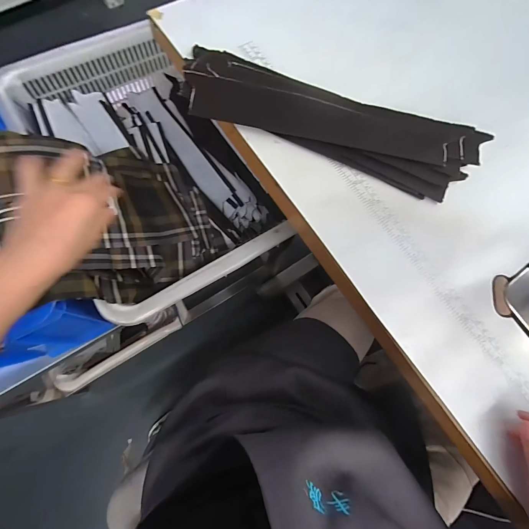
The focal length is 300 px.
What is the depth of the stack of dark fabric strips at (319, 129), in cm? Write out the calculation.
Opposite edges: (184, 75), (480, 164)
Actual size ≈ 35.2 cm
Apparent size = √((480 - 184)² + (164 - 75)²) = 309 px
Distance from the camera = focal length × actual size / apparent size = 300 × 35.2 / 309 = 34.2 cm
